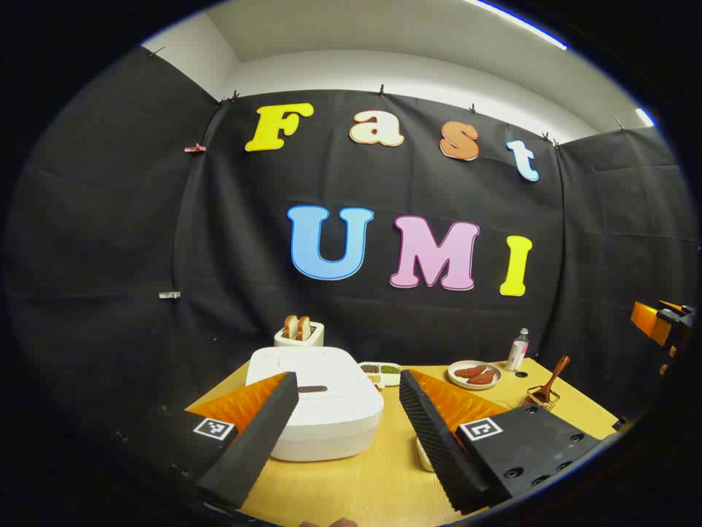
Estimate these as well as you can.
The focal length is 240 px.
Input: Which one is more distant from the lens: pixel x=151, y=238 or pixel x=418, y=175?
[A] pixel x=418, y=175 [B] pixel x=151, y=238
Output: A
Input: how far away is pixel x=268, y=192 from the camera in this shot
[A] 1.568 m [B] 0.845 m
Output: B
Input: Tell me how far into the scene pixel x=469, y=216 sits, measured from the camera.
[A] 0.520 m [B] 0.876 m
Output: B
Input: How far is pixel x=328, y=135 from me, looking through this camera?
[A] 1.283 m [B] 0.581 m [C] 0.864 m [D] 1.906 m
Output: C
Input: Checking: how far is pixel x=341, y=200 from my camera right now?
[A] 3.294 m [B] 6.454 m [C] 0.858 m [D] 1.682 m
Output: C
